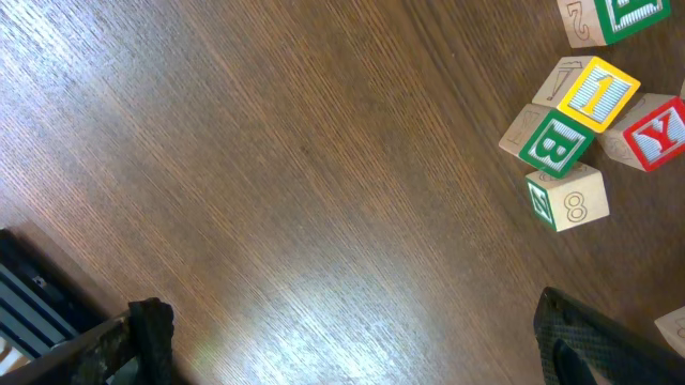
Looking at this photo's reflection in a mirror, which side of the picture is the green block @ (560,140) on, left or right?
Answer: left
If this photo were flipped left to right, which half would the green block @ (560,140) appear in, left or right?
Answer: left
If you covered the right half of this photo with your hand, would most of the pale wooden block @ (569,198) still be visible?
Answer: no
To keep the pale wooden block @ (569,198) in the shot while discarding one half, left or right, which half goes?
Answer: left
